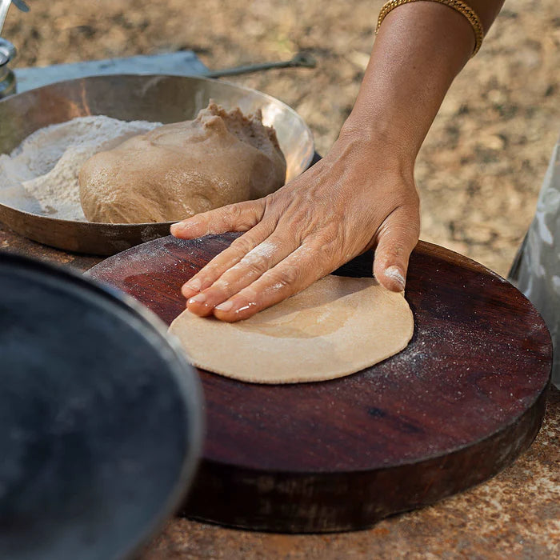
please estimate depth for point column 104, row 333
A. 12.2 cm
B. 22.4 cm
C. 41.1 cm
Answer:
C.
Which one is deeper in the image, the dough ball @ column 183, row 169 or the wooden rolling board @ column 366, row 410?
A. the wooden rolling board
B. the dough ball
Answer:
B.
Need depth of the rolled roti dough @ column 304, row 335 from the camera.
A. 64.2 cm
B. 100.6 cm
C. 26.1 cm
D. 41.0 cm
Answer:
A.
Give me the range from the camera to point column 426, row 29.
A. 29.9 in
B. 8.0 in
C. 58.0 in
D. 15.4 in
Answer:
A.
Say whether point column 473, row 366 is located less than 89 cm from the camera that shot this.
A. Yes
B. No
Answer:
A.
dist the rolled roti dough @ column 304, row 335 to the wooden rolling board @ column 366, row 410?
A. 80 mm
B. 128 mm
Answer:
A.
